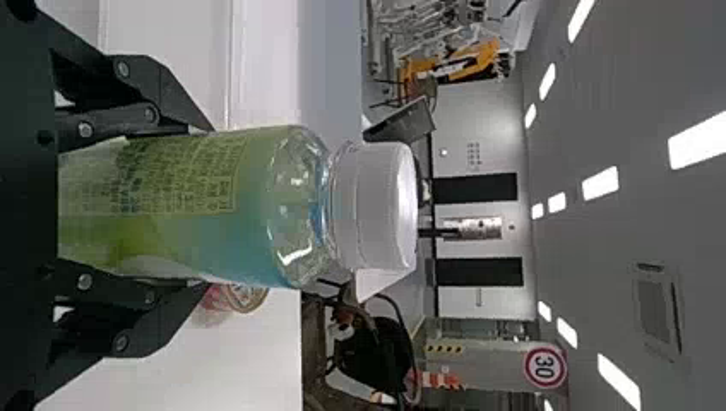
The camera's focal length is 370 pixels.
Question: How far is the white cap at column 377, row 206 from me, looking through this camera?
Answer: about 0.107 metres

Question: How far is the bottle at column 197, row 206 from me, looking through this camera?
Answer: about 0.113 metres

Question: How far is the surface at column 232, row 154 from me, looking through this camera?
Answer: about 0.116 metres

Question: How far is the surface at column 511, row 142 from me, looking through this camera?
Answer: about 6.524 metres

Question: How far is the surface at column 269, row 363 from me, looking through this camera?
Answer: about 0.381 metres

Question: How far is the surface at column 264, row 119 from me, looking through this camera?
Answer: about 0.397 metres

